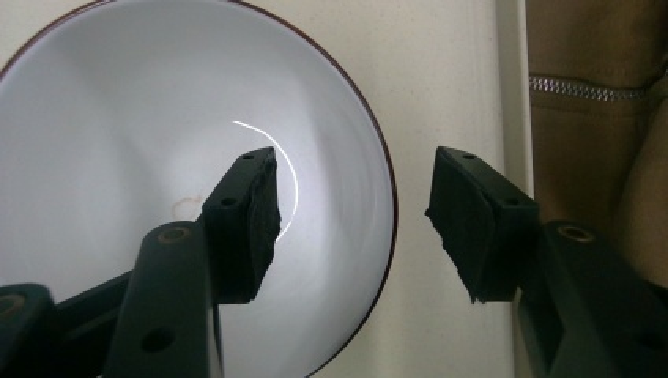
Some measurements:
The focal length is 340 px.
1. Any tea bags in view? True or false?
false
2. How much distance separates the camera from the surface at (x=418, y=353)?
6.6 inches
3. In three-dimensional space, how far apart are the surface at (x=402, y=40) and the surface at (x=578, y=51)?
3.6 inches
